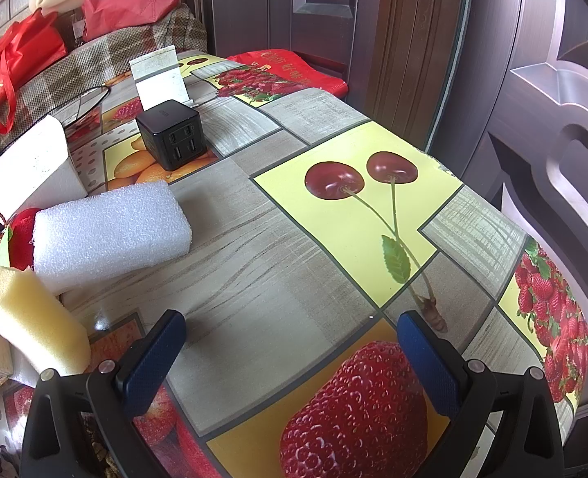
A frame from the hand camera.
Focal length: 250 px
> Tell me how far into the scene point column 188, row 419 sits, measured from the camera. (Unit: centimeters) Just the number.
8.2
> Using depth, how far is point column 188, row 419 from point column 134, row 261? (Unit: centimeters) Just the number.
7.9
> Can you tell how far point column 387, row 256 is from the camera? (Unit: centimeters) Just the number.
12.9
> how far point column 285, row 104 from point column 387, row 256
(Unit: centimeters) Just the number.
17.9
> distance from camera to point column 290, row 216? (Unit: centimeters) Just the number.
14.8
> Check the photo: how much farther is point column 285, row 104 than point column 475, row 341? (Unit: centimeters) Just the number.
12.5
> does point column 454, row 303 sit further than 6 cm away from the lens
yes
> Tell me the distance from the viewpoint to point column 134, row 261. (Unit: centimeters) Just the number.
10.7
